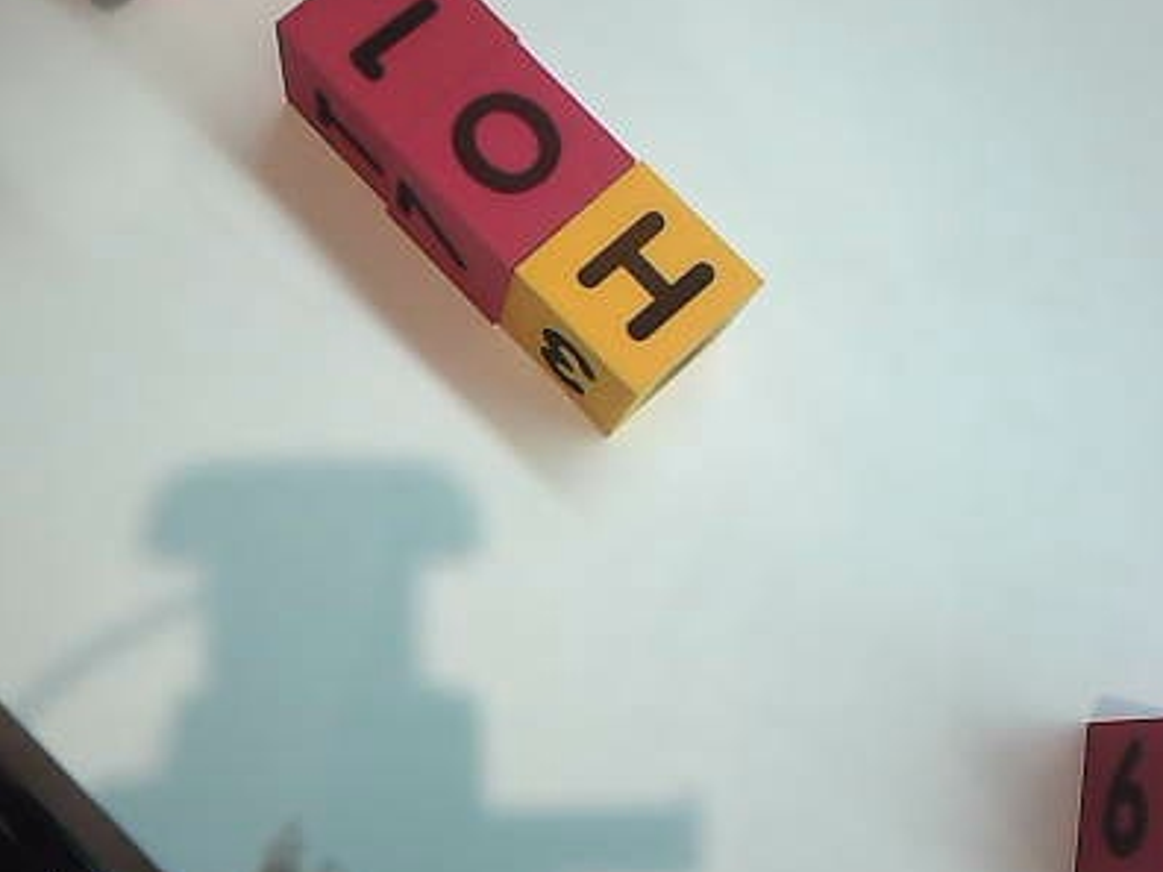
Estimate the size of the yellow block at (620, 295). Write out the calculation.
Real size ≈ 6.0 cm
Edge pixels: (549, 367), (699, 218)
Apparent size = √((699 − 549)² + (367 − 218)²) = 211 px
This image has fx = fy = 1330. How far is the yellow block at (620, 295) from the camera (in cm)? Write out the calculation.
Distance from the camera = focal length × real size ÷ apparent size = 1330 × 6.0 ÷ 211 = 37.8 cm
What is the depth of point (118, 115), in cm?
42.8
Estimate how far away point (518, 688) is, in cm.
38.7
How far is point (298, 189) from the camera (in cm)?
42.4
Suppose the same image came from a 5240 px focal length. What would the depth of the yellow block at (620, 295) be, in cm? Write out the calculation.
Distance from the camera = focal length × real size ÷ apparent size = 5240 × 6.0 ÷ 211 = 149.0 cm
